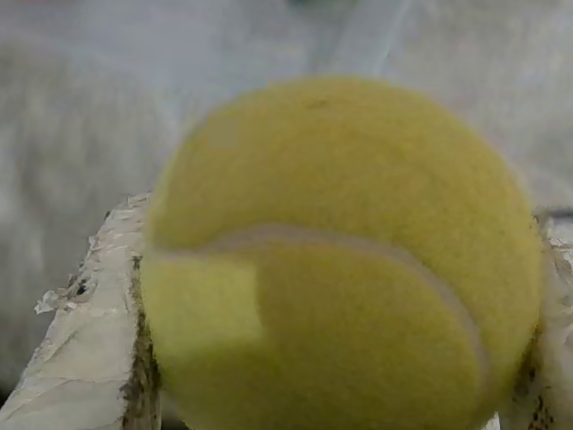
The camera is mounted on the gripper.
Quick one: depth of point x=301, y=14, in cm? I'd estimate 39 centimetres.
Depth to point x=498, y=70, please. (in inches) Depth: 17 inches.
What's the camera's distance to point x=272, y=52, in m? Its depth is about 0.40 metres.
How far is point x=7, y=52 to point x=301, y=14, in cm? The distance is about 19 centimetres.
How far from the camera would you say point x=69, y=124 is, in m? 0.42 metres, roughly.
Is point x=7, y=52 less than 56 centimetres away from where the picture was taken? yep
